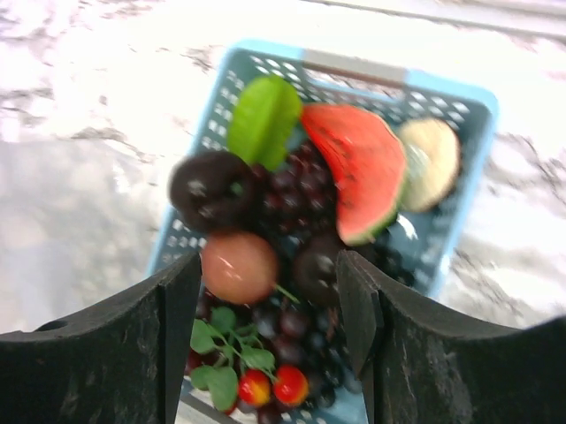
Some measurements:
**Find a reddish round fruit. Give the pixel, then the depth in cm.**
(237,266), 26.0 centimeters

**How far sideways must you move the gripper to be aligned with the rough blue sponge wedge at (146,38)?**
I can't answer that: there isn't a rough blue sponge wedge in the photo.

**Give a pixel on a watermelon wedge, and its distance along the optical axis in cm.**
(358,169), 26.3 centimeters

